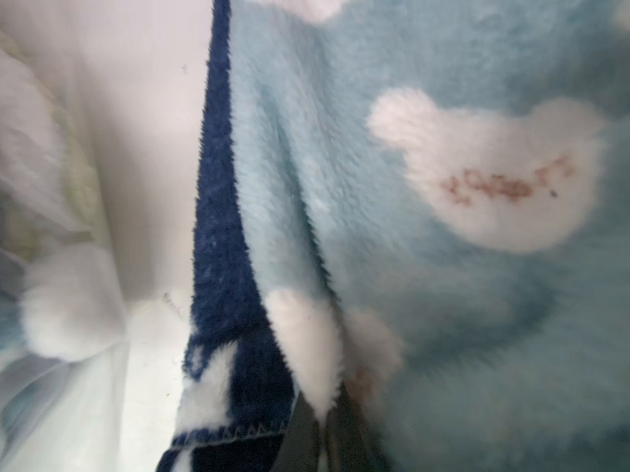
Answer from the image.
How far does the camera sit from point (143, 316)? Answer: Relative to the camera, point (143, 316) sits at a depth of 6.2 inches.
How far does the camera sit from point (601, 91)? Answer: Relative to the camera, point (601, 91) sits at a depth of 3.4 inches.
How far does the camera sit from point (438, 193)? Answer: Relative to the camera, point (438, 193) sits at a depth of 3.7 inches.
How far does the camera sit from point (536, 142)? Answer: Relative to the camera, point (536, 142) sits at a depth of 3.6 inches.
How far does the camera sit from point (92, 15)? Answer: Relative to the camera, point (92, 15) sits at a depth of 7.4 inches.
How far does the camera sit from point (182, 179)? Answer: Relative to the camera, point (182, 179) sits at a depth of 6.5 inches.
